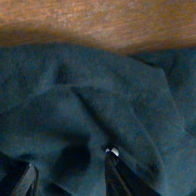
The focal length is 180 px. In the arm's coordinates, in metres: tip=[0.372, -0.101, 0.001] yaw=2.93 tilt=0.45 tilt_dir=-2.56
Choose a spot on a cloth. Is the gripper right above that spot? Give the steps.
Cloth: at (72, 98)
Where the gripper would land: (66, 154)
Error right in the picture ~ 0.003 m
Error up in the picture ~ 0.033 m
Picture right, in the arm's axes = (cos(yaw), sin(yaw)) = (cos(2.93), sin(2.93)) = (-0.978, 0.210)
Picture up, in the arm's axes = (-sin(yaw), cos(yaw)) = (-0.210, -0.978)
Move = error right * picture right + error up * picture up = 0.003 * (-0.978, 0.210) + 0.033 * (-0.210, -0.978) = (-0.010, -0.032) m
Goal = tip + move = (0.372, -0.101) + (-0.010, -0.032) = (0.362, -0.133) m
Length of the move = sqrt((-0.010)**2 + (-0.032)**2) = 0.034 m
Lined up (within 0.02 m)? 0.034 >= 0.02, so no
